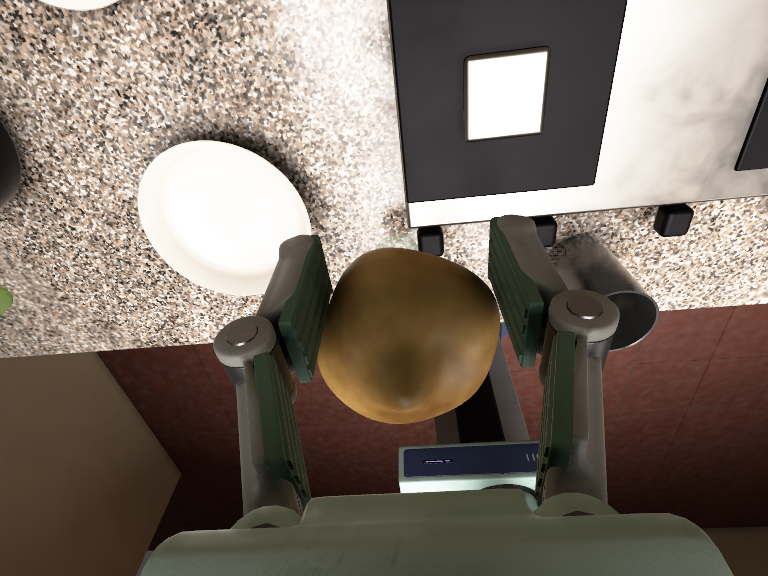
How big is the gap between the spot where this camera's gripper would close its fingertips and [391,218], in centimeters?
48.6

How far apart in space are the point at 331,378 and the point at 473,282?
0.057 m

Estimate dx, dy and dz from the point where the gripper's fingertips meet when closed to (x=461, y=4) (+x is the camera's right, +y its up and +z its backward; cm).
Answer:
(7.0, 27.9, -28.1)

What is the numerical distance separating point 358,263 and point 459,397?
57 mm

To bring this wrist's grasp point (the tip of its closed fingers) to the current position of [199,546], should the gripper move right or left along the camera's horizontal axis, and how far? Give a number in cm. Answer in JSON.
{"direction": "left", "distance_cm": 3.1}

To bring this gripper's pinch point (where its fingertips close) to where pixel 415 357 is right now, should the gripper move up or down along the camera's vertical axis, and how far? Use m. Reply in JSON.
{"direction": "down", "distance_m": 0.025}

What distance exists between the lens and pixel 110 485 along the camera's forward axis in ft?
6.823

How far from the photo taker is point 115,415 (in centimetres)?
215.0

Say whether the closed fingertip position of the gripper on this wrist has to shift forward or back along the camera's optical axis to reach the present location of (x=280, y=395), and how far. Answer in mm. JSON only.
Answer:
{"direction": "back", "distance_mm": 44}

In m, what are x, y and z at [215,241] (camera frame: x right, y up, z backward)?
(-0.254, 0.070, -0.630)

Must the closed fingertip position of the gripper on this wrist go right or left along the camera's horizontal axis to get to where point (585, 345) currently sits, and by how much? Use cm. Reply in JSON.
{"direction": "right", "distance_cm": 3.6}

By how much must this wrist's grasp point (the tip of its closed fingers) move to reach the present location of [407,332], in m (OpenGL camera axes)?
(-0.001, -0.017, 0.011)

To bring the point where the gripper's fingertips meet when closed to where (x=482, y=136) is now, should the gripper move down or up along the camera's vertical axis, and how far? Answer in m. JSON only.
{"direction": "up", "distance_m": 0.169}

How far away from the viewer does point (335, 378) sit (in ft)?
0.454

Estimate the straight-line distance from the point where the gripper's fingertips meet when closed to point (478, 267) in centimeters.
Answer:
54.0

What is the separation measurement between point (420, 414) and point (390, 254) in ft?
0.182

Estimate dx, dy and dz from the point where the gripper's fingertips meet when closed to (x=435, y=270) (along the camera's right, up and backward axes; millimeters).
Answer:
(8, 1, 8)

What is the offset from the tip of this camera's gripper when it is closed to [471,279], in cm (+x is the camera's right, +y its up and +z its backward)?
(2.0, -0.1, 0.4)

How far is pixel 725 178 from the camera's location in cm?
51.9

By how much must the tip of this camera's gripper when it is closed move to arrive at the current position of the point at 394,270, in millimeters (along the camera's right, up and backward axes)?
(-4, 1, 10)
